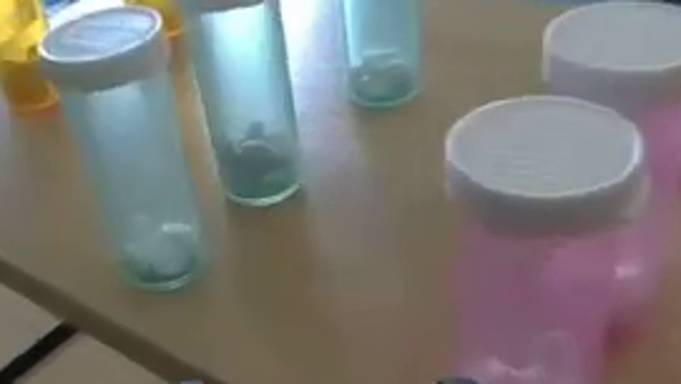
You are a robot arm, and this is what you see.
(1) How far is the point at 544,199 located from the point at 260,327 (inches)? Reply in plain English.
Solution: The direct distance between the point at 544,199 and the point at 260,327 works out to 3.6 inches.
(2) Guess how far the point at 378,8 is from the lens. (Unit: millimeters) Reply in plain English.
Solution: In camera coordinates, the point at 378,8 has a depth of 237 millimeters.
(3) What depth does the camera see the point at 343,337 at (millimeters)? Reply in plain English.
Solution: Measured from the camera, the point at 343,337 is 174 millimeters away.
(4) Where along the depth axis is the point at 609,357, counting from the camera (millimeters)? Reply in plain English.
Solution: Along the camera's viewing axis, the point at 609,357 is 164 millimeters out.
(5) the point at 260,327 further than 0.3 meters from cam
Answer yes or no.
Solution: No
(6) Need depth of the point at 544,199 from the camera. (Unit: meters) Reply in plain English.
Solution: The z-distance from the camera to the point at 544,199 is 0.105 meters.
